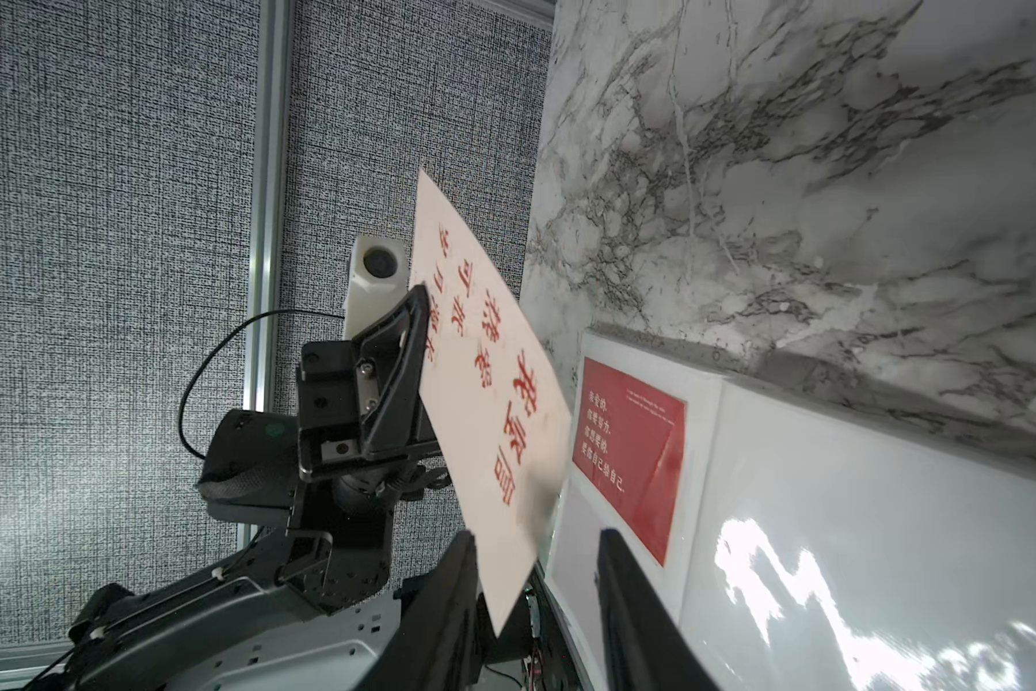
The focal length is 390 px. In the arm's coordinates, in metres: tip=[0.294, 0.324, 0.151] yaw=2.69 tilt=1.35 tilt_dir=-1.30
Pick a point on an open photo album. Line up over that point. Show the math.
Open photo album: pixel (897, 538)
Spot straight below the gripper: (891, 541)
Offset right in the image ≈ 0.002 m
Offset up in the image ≈ 0.001 m
Image right, in the arm's axes = (cos(yaw), sin(yaw)) = (cos(2.69), sin(2.69)) = (-0.900, 0.436)
Image up, in the arm's axes = (-sin(yaw), cos(yaw)) = (-0.436, -0.900)
Move = offset right × image right + offset up × image up = 0.002 × (-0.900, 0.436) + 0.001 × (-0.436, -0.900) = (-0.002, 0.000) m
Goal = tip + move = (0.294, 0.324) + (-0.002, 0.000) = (0.292, 0.324) m
Distance to move = √((-0.002)² + 0.000²) = 0.002 m
Lined up already (within 0.02 m)? 0.002 < 0.02, so yes
